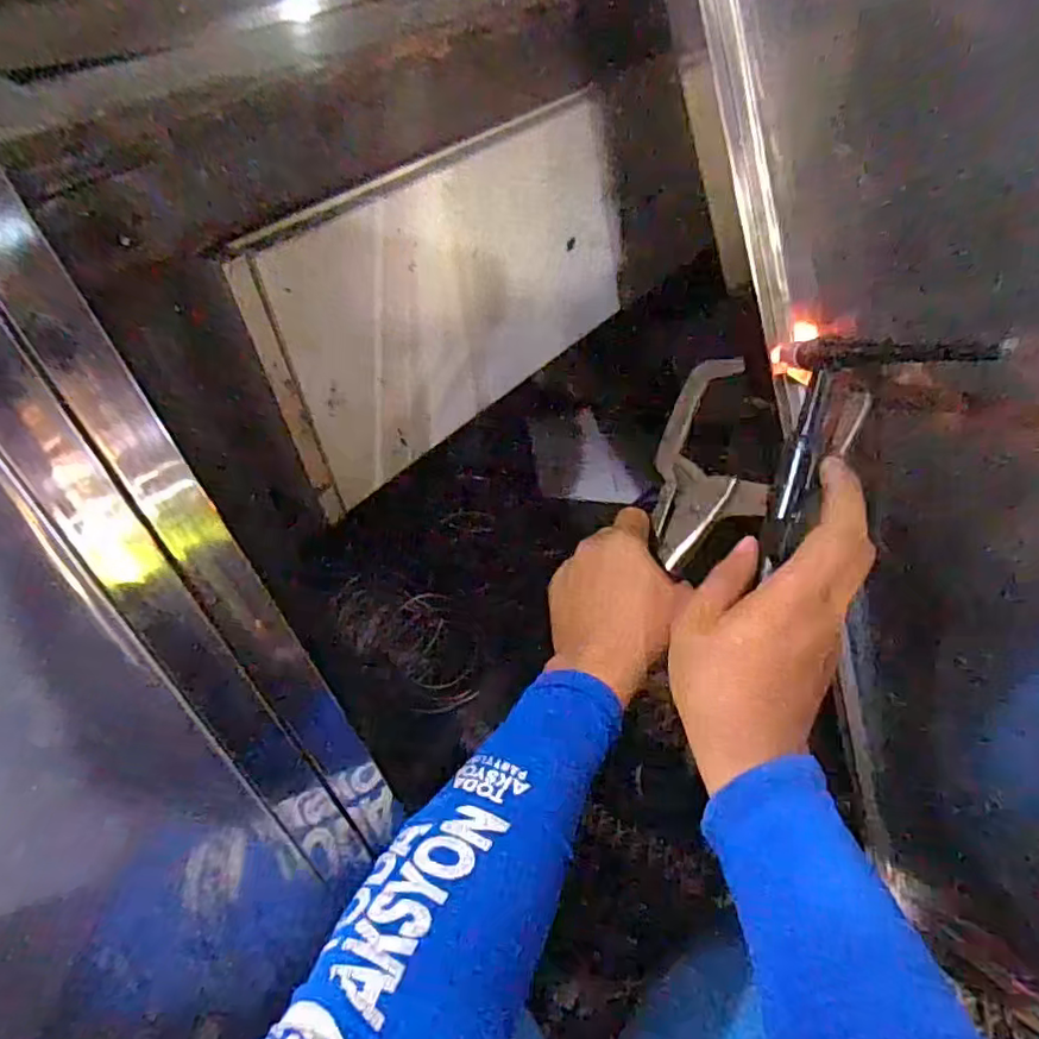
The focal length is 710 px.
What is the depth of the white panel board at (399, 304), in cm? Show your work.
Edge pixels: (265, 378), (619, 223)
Actual size ≈ 31.4 cm
Size in the image = √((619 − 265)² + (378 − 223)²) = 386 px
Depth = focal length × actual size ÷ size in the image = 710 × 31.4 ÷ 386 = 57.8 cm
